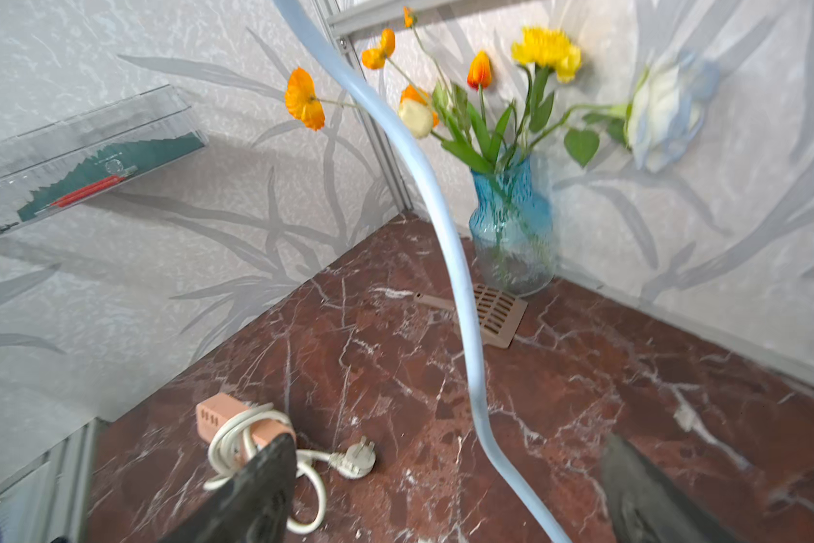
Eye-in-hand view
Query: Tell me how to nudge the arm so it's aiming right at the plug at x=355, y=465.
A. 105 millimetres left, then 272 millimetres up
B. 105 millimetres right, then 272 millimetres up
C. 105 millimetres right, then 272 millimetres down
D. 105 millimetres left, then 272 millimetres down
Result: D
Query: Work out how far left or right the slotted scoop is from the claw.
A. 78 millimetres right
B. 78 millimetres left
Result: A
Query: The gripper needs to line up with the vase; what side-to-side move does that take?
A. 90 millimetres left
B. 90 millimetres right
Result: B
